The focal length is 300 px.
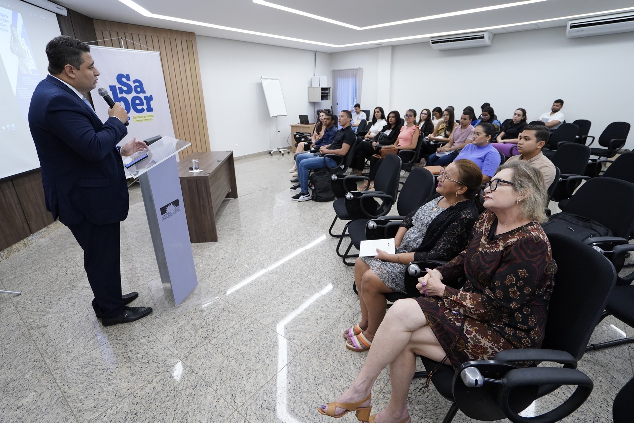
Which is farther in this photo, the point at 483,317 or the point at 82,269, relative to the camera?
the point at 82,269

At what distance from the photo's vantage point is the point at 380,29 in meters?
6.66

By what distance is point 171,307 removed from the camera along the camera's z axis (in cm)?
229

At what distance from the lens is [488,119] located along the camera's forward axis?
5930 mm

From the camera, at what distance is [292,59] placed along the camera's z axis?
8906 millimetres

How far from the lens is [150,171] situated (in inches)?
72.4

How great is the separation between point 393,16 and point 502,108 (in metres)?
4.08

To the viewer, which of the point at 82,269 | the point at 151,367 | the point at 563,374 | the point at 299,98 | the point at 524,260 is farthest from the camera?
the point at 299,98

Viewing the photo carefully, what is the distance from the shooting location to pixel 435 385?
47.3 inches

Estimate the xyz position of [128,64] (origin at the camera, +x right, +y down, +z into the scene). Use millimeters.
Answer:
(-3165, -2456, 5027)

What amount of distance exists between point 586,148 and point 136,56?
6.63m

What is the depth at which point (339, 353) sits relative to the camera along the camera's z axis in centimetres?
186

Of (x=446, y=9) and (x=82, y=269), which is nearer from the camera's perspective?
(x=82, y=269)

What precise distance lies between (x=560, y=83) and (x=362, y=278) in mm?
7906

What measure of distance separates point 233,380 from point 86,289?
1699mm

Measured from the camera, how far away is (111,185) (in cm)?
183

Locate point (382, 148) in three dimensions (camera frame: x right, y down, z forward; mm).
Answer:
(1163, -1116, 5320)

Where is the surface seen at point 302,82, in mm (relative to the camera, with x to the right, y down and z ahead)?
(-444, -4069, 9484)

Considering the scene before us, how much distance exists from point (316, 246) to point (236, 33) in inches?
222

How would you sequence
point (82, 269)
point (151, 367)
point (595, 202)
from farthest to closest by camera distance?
point (82, 269), point (595, 202), point (151, 367)

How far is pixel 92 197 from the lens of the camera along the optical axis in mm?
1764

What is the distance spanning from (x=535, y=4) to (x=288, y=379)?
254 inches
